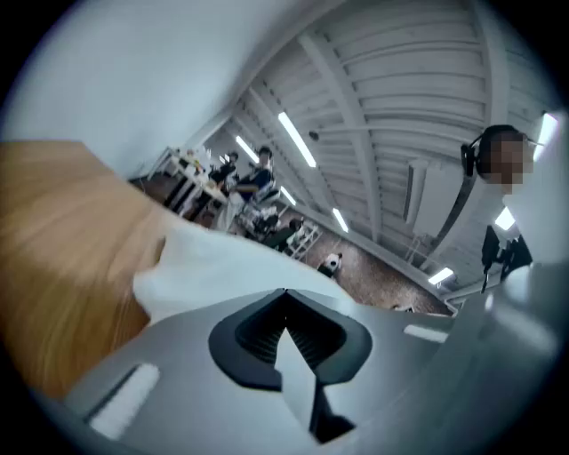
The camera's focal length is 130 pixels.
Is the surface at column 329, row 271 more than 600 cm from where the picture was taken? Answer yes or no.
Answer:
no
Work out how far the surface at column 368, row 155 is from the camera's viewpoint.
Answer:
184 cm
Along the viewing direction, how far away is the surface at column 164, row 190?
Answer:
206 cm
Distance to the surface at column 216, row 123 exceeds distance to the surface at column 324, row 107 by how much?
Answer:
108 cm
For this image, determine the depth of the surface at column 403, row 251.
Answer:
333 cm
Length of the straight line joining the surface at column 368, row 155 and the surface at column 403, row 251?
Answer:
342 cm
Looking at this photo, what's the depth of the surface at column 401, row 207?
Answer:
234 cm
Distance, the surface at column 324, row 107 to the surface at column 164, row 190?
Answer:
333 cm
